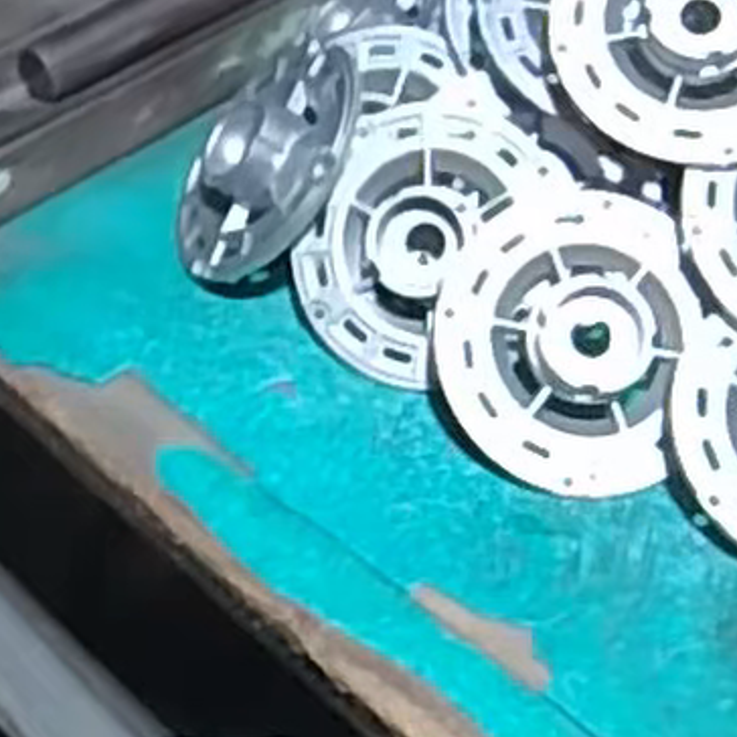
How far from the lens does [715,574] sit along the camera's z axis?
522mm

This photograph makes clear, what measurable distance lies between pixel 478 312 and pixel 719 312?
0.09 m

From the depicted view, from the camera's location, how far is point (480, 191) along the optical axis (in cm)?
58.1

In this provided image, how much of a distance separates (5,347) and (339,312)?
139mm

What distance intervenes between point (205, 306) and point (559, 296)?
0.15m

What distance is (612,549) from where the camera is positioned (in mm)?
532

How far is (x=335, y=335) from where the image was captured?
23.34 inches

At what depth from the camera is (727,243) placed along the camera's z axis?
0.55 metres

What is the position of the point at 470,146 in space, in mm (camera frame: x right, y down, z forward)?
(40, -87, 578)

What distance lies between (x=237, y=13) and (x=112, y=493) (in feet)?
0.84

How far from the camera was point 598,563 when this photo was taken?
0.53m

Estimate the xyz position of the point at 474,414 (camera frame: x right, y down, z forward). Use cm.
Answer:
(3.9, 1.6, 54.6)

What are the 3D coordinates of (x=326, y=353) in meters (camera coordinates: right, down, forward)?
(-0.017, -0.007, 0.599)

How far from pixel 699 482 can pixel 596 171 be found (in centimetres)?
14.0

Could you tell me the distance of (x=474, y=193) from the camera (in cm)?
58.4

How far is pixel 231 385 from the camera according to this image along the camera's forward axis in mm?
590

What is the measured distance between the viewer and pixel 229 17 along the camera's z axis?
70.2cm

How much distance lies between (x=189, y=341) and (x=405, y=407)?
0.316 feet
